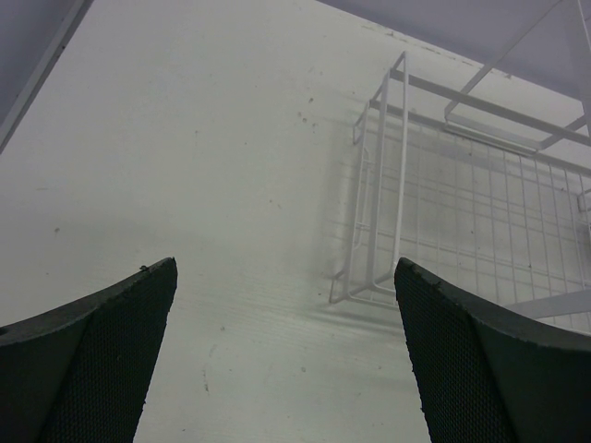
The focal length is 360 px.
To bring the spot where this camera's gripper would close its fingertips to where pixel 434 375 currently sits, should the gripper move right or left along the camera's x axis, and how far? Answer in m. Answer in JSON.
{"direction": "right", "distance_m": 0.047}

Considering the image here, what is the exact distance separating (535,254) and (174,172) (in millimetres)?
496

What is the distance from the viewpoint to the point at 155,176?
40.3cm

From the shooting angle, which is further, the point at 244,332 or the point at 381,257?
the point at 381,257

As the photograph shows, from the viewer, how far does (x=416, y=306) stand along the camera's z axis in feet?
0.400

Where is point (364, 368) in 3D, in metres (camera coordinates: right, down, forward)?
(0.068, 0.155, 0.385)

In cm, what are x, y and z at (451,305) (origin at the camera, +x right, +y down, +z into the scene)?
(3.9, 2.1, 9.3)

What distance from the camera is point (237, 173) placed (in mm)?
431

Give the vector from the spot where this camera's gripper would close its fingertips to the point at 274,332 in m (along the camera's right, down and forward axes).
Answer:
(-0.020, 0.089, 0.227)

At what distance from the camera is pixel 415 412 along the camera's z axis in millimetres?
382

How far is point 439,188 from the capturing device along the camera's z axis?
50.3 cm

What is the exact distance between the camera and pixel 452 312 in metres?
0.092

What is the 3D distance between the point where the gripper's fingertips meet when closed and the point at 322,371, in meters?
0.261

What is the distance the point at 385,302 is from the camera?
0.420m

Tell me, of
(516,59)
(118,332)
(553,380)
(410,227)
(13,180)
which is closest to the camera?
(553,380)

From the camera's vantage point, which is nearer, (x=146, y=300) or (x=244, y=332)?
(x=146, y=300)

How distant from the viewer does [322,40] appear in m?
0.549

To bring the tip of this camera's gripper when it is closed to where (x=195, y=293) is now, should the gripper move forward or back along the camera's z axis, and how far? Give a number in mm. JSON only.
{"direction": "forward", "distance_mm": 221}

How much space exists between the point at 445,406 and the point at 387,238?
36.1cm

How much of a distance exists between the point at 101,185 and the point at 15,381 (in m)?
0.362

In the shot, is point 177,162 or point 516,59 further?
point 516,59

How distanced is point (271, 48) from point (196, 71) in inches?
4.69

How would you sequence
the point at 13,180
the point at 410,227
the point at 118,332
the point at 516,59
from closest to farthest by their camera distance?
the point at 118,332, the point at 13,180, the point at 410,227, the point at 516,59

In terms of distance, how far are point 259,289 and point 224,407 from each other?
0.118 metres

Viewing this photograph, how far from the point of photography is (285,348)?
1.222 feet

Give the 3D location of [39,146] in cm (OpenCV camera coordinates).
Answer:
(-28.2, -8.4, 38.3)

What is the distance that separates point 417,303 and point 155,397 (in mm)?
301
